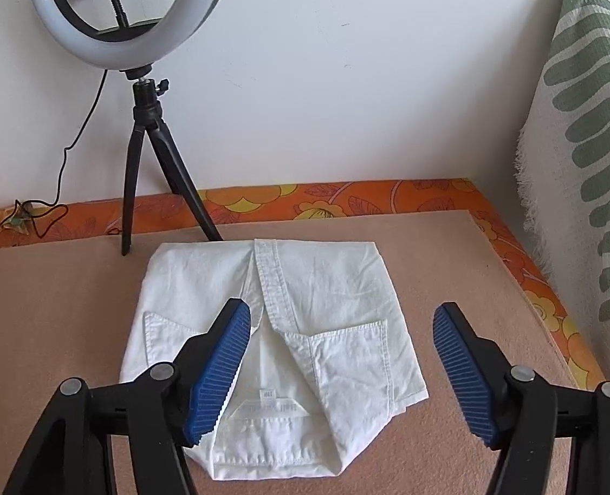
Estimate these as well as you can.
> Of the surface at column 354, row 47 and the surface at column 506, row 481, which has the smaller depth?
(1) the surface at column 354, row 47 (2) the surface at column 506, row 481
2
> Tell me which of the surface at column 406, row 221 and the surface at column 259, row 447 sits nearer to the lens.
(1) the surface at column 406, row 221 (2) the surface at column 259, row 447
2
> Find the distance between the surface at column 354, row 47 and the surface at column 259, row 447.
(1) 0.313 meters (2) 0.439 meters (3) 0.159 meters (4) 0.223 meters
2
> distance from camera to the surface at column 131, row 94?
(1) 0.039 meters (2) 0.172 meters (3) 0.363 meters (4) 0.081 meters
3
